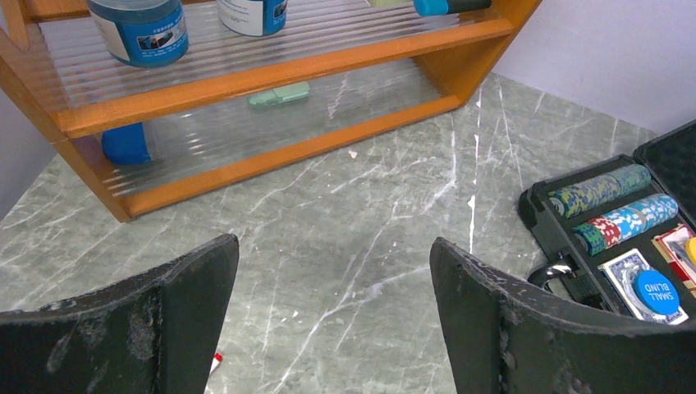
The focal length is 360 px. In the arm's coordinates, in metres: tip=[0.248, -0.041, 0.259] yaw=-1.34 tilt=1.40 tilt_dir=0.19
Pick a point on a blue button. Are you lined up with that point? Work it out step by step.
Blue button: at (653, 287)
Spot straight below the gripper: (282, 331)
Offset right in the picture ~ 0.404 m
Offset up in the picture ~ 0.052 m
Picture right, in the arm's axes = (cos(yaw), sin(yaw)) = (cos(-1.34), sin(-1.34)) = (0.229, -0.973)
Picture up, in the arm's axes = (-sin(yaw), cos(yaw)) = (0.973, 0.229)
Move = offset right * picture right + offset up * picture up = 0.404 * (0.229, -0.973) + 0.052 * (0.973, 0.229) = (0.143, -0.381) m
New position = tip + move = (0.248, -0.041) + (0.143, -0.381) = (0.391, -0.422) m
Length of the move = sqrt(0.143**2 + (-0.381)**2) = 0.407 m
Lined up (within 0.02 m)? 0.407 >= 0.02, so no
